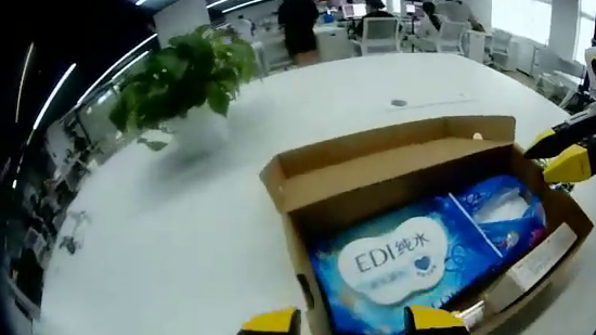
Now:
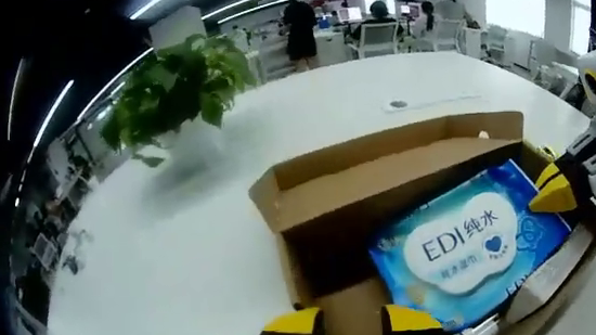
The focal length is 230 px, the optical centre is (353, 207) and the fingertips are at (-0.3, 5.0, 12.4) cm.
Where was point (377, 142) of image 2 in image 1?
[378, 137]
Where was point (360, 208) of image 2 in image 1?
[364, 195]
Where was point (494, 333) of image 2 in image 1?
[478, 319]
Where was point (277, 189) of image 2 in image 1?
[283, 175]
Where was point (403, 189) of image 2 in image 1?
[403, 180]
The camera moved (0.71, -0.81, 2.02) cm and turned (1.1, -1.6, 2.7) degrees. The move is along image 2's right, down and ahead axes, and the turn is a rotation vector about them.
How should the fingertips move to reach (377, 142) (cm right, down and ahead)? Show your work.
Same point in image 1: (378, 137)
Lens distortion: small
Without the rotation = (378, 137) rotated by (-1.1, 1.6, -2.7) degrees = (381, 140)
Disparity in x = 381 - 377 = 4 px, too small to triangulate
Depth by eye ≈ 33.0 cm
Right of the camera ≈ 3.6 cm
Down from the camera ≈ -9.6 cm
From the fingertips = (right, down, depth) - fingertips = (3.6, -9.6, 33.0) - (-0.3, 5.0, 12.4) = (3.9, -14.6, 20.6) cm
Between the fingers? no
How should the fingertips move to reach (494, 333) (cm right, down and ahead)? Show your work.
Same point in image 1: (478, 319)
Lens distortion: too large to triangulate
Depth by eye ≈ 15.0 cm
Right of the camera ≈ 12.4 cm
Down from the camera ≈ 11.0 cm
From the fingertips = (right, down, depth) - fingertips = (12.4, 11.0, 15.0) - (-0.3, 5.0, 12.4) = (12.7, 6.0, 2.6) cm
Between the fingers? no
